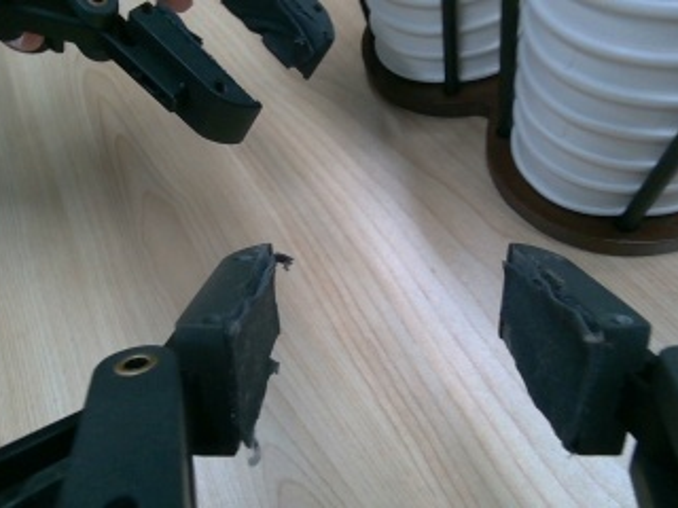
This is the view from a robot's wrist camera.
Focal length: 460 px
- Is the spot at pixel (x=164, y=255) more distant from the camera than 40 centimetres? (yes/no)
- No.
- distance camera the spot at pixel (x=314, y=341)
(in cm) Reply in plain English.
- Depth: 19.3 centimetres.
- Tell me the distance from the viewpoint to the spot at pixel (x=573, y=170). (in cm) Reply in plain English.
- The spot at pixel (x=573, y=170) sits about 16.0 centimetres away.
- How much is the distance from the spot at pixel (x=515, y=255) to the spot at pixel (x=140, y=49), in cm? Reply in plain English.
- I get 11.7 centimetres.
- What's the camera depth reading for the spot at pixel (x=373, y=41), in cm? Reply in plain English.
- Looks like 24.6 centimetres.
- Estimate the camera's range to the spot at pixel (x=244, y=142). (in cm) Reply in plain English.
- 25.9 centimetres or so.
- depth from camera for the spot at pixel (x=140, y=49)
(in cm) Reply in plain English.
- It's 13.3 centimetres away.
